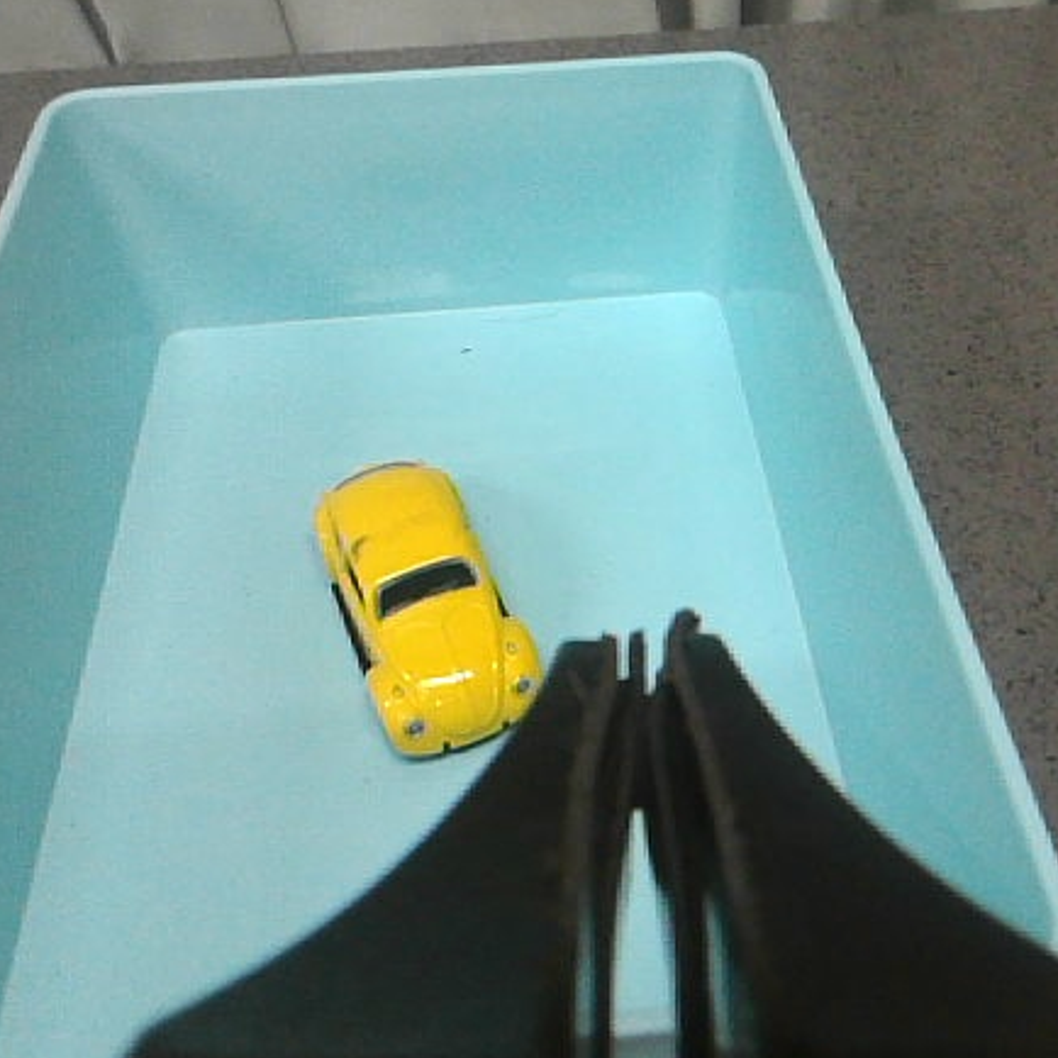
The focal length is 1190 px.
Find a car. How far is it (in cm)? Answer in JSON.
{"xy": [449, 661], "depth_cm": 33.0}
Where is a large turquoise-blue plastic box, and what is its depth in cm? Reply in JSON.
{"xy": [547, 284], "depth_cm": 47.1}
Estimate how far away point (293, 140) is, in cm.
41.3
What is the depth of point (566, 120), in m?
0.420
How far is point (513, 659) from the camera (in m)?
0.336
